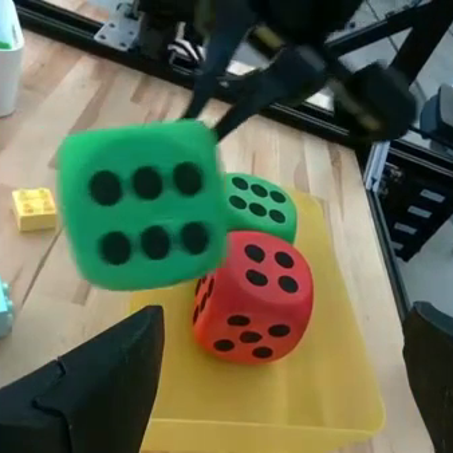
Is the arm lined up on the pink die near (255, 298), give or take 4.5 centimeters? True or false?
False.
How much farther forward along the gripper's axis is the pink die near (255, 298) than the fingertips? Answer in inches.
About 7.3 inches, forward only.
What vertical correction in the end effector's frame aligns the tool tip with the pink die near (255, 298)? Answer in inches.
It's 3.4 inches down.
